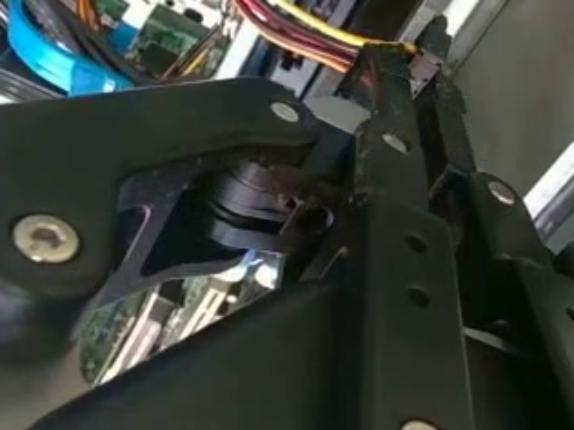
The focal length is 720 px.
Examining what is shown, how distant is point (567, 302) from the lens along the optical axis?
0.095 meters

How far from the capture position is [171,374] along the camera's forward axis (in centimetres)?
7.0

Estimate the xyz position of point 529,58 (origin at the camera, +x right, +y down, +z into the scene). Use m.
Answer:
(0.087, -0.056, 0.249)

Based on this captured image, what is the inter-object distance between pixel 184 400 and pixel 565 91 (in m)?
0.175

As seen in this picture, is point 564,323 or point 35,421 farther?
point 564,323

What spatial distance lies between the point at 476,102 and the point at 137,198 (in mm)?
222

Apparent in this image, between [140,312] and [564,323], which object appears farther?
[140,312]

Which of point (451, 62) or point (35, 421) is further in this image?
point (451, 62)

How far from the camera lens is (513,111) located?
0.244 metres

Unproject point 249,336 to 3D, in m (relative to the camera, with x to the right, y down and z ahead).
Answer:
(-0.004, 0.012, 0.076)

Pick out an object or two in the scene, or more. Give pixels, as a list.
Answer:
- red-and-yellow wire (302, 17)

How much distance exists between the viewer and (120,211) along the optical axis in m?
0.088

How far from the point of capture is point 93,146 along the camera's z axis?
0.282ft

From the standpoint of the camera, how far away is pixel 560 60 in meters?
0.220

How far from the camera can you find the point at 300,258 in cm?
11.2

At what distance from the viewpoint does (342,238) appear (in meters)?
0.095

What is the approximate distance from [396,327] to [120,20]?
224 mm

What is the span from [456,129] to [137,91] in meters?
0.068
